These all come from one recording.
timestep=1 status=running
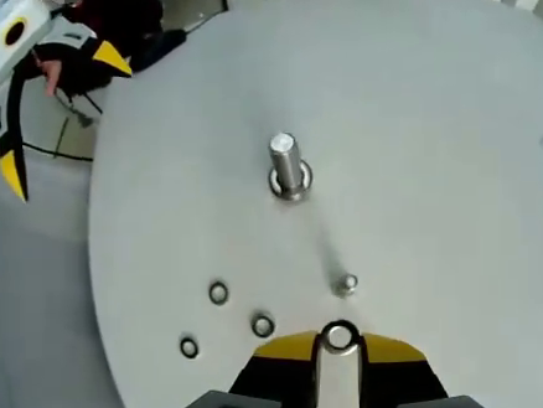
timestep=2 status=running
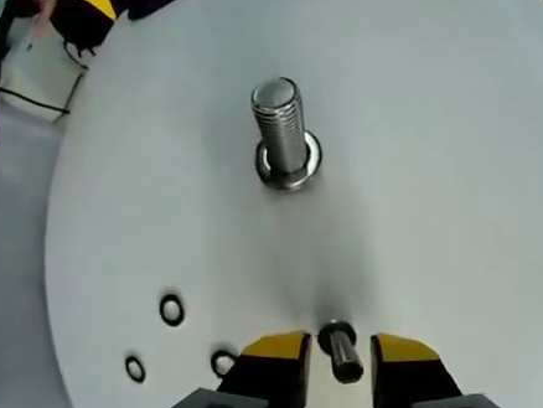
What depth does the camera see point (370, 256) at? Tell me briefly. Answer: Roughly 13.1 centimetres from the viewpoint.
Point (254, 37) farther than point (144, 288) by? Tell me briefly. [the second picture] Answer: About 5.6 centimetres.
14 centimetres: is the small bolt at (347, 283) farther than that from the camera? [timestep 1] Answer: yes
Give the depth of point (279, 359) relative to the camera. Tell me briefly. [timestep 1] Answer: About 8.0 centimetres.
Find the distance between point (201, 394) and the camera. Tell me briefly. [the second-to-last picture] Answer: About 17.7 centimetres.
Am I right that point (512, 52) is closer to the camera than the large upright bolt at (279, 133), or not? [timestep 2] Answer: no
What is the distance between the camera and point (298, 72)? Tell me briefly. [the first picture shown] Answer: 28.7 centimetres.
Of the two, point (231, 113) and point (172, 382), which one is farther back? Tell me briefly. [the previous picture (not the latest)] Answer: That would be point (231, 113).
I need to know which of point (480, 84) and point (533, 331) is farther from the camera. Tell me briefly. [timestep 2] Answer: Point (480, 84) is further away.
